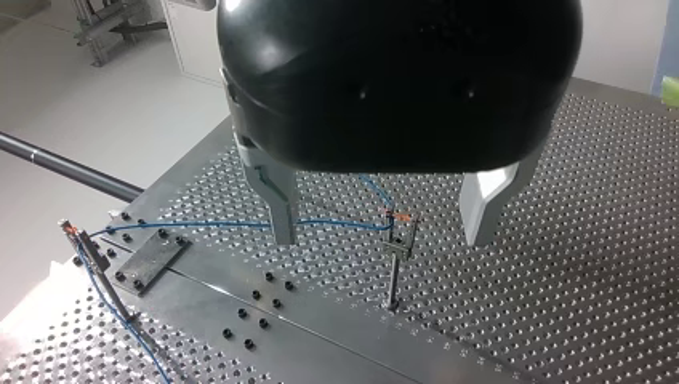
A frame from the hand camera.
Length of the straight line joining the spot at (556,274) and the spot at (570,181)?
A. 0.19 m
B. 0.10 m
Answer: A
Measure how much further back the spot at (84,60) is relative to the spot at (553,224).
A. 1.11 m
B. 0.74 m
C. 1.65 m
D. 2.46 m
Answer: C
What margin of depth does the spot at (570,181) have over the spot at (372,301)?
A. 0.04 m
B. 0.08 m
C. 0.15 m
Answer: C
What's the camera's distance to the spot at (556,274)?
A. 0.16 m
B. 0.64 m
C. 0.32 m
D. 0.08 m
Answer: B
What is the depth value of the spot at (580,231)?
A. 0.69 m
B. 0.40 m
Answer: A
